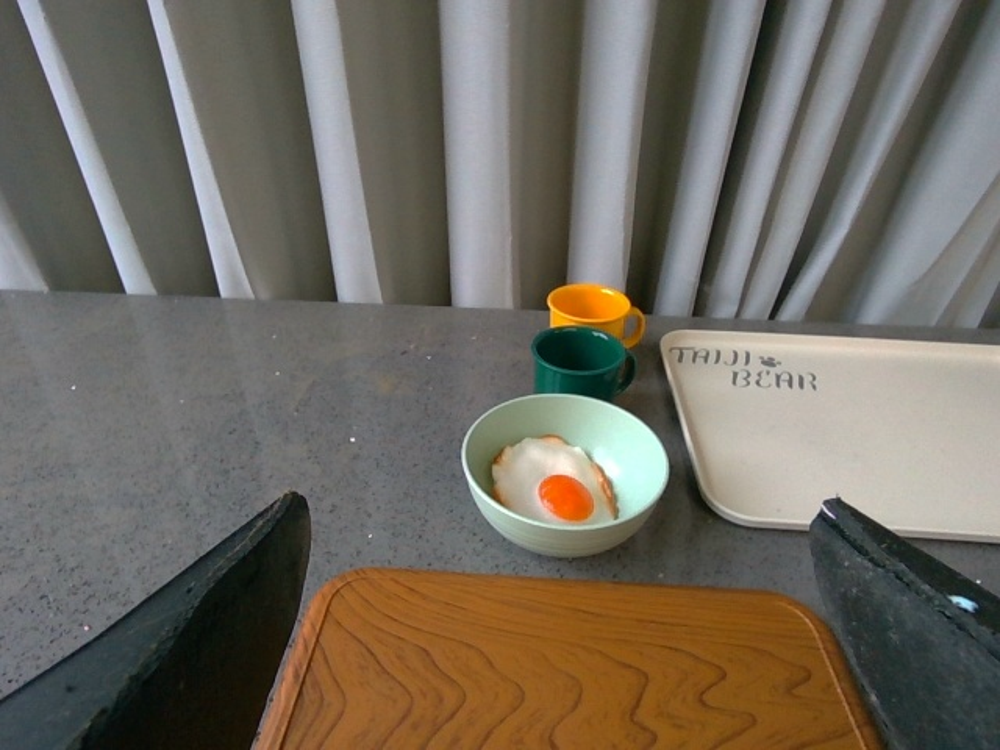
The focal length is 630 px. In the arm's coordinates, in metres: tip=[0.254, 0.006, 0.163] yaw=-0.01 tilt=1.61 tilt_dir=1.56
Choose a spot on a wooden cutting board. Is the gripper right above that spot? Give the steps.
Wooden cutting board: at (408, 657)
Spot straight below the gripper: below the image
Gap right in the image ≈ -0.049 m
Gap up in the image ≈ 0.141 m
Image right, in the arm's axes = (cos(yaw), sin(yaw)) = (cos(-0.01), sin(-0.01)) = (1.000, -0.010)
Image up, in the arm's axes = (-sin(yaw), cos(yaw)) = (0.010, 1.000)
Move = gap right · image right + gap up · image up = -0.049 · (1.000, -0.010) + 0.141 · (0.010, 1.000) = (-0.048, 0.141) m
Goal = tip + move = (0.254, 0.006) + (-0.048, 0.141) = (0.206, 0.147) m
Distance to move = √((-0.048)² + 0.141²) = 0.149 m
Lined up (within 0.02 m)? 0.149 ≥ 0.02, so no
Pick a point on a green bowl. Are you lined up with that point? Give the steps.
Green bowl: at (616, 438)
Spot straight below the gripper: below the image
Gap right in the image ≈ 0.080 m
Gap up in the image ≈ 0.294 m
Image right, in the arm's axes = (cos(yaw), sin(yaw)) = (cos(-0.01), sin(-0.01)) = (1.000, -0.010)
Image up, in the arm's axes = (-sin(yaw), cos(yaw)) = (0.010, 1.000)
Move = gap right · image right + gap up · image up = 0.080 · (1.000, -0.010) + 0.294 · (0.010, 1.000) = (0.083, 0.293) m
Goal = tip + move = (0.254, 0.006) + (0.083, 0.293) = (0.337, 0.299) m
Distance to move = √(0.083² + 0.293²) = 0.305 m
Lined up (within 0.02 m)? 0.305 ≥ 0.02, so no
